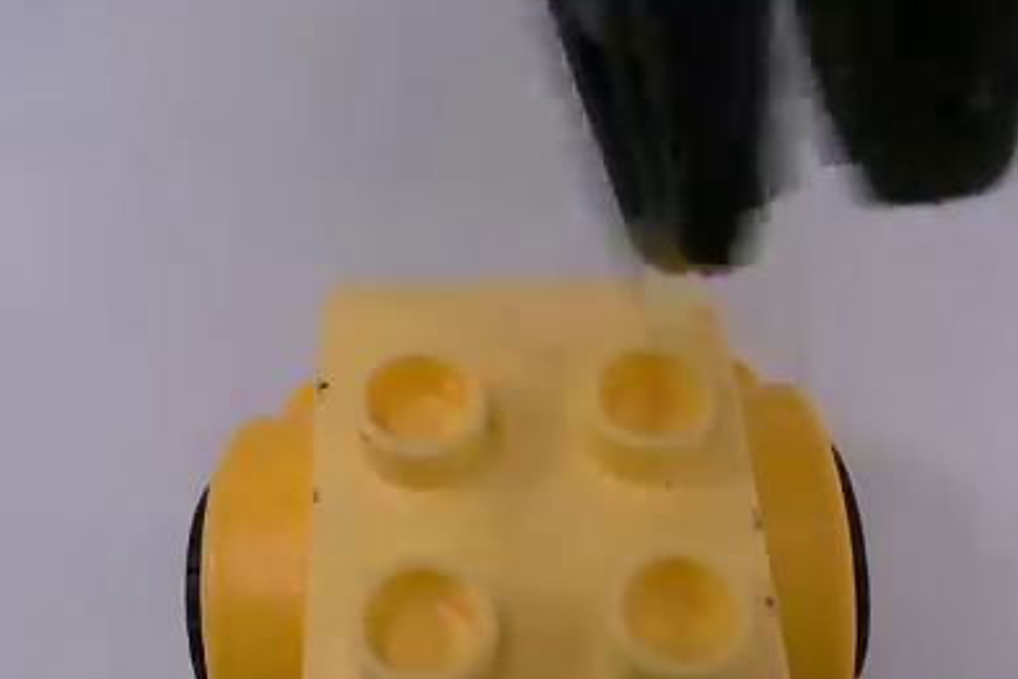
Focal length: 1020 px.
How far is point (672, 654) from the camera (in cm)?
7.3
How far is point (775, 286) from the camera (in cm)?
13.7
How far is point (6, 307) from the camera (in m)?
0.14
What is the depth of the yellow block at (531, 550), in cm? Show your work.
True size ≈ 3.4 cm
Opposite edges: (312, 556), (762, 544)
Size in pixels = √((762 - 312)² + (556 - 544)²) = 450 px
Distance from the camera = focal length × true size / size in pixels = 1020 × 3.4 / 450 = 7.7 cm
